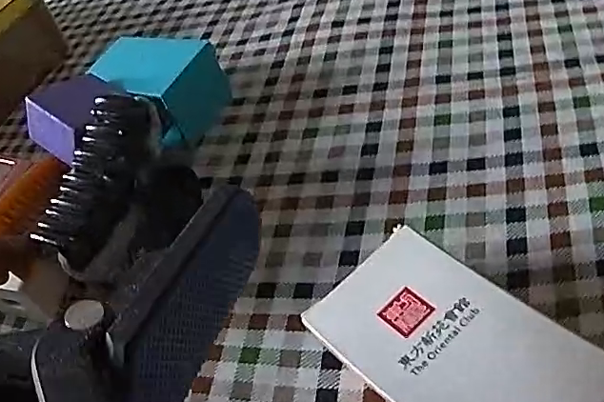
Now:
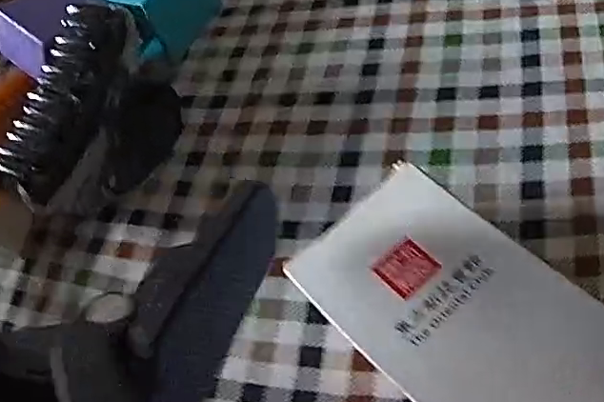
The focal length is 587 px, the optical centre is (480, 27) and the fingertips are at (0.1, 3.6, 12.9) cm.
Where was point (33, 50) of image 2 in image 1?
[64, 136]
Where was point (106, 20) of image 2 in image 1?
[131, 109]
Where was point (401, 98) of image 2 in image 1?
[398, 173]
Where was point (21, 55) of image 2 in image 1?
[51, 141]
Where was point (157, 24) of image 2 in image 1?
[175, 113]
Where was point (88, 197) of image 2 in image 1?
[119, 267]
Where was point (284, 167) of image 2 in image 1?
[297, 237]
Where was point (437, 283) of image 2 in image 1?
[432, 323]
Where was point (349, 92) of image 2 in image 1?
[351, 170]
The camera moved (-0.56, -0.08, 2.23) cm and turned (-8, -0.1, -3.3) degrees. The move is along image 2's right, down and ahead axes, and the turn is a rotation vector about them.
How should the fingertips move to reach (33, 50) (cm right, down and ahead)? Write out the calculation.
In image 1: (64, 136)
Lens distortion: too large to triangulate
Depth ≈ 14.7 cm
Right of the camera ≈ -14.3 cm
Down from the camera ≈ 0.7 cm
Offset = (right, down, depth) - fingertips = (-14.3, 0.7, 14.7) - (0.1, 3.6, 12.9) = (-14.4, -2.9, 1.8) cm
Would the fingertips close on that exact spot? no
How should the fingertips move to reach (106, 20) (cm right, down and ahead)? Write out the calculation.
In image 1: (131, 109)
Lens distortion: too large to triangulate
Depth ≈ 15.0 cm
Right of the camera ≈ -11.2 cm
Down from the camera ≈ -0.2 cm
Offset = (right, down, depth) - fingertips = (-11.2, -0.2, 15.0) - (0.1, 3.6, 12.9) = (-11.3, -3.8, 2.1) cm
Would the fingertips close on that exact spot? no
